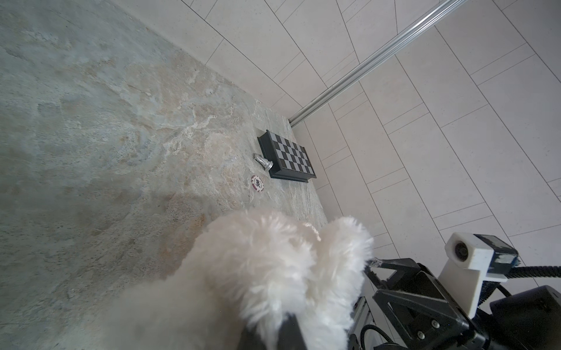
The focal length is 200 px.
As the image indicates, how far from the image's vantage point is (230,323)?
0.252ft

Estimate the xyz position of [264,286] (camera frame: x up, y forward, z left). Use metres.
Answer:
(-0.035, 0.074, 0.002)

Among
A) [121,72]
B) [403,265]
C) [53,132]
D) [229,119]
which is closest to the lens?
[53,132]

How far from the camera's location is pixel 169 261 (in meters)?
0.25

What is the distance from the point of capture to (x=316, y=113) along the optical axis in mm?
864

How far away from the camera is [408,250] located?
0.66 m

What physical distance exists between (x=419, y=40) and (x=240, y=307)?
928 millimetres

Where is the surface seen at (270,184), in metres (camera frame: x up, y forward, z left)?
(0.003, 0.525, 0.002)

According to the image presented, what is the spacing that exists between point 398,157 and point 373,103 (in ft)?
0.69

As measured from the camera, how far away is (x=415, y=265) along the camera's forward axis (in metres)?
0.28

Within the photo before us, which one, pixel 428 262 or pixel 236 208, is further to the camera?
pixel 428 262

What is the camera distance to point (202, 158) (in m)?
0.37

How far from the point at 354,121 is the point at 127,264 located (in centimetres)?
80.4

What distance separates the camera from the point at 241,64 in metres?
0.58

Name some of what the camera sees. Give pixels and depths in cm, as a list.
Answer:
- small chessboard [288,155]: 60.7 cm

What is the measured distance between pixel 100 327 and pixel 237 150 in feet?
1.18

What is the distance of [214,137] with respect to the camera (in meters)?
0.42

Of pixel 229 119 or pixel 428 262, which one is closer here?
pixel 229 119
